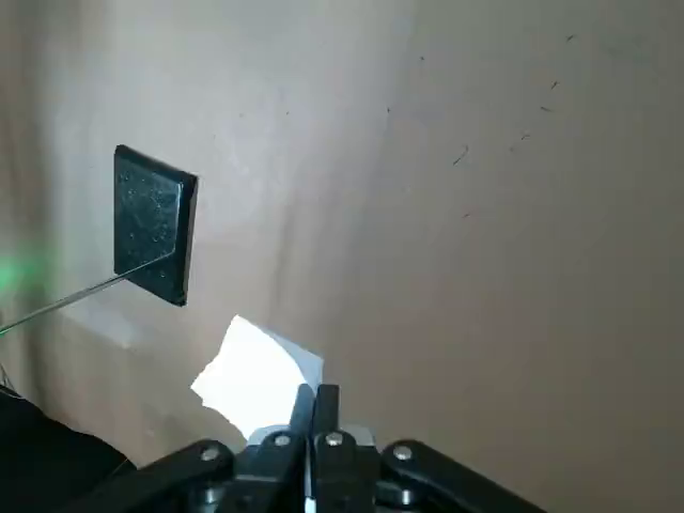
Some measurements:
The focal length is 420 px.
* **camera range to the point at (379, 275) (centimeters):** 48.1
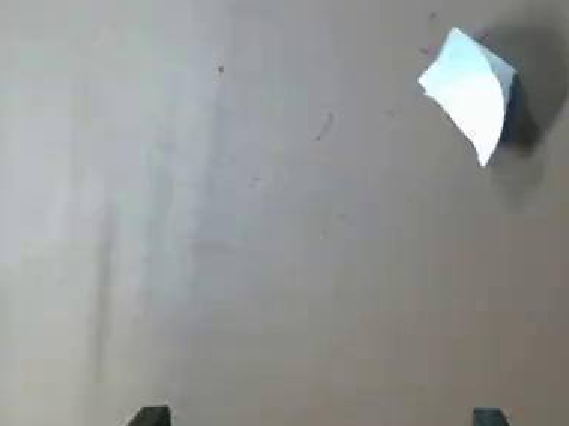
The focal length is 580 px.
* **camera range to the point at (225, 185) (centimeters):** 42.6
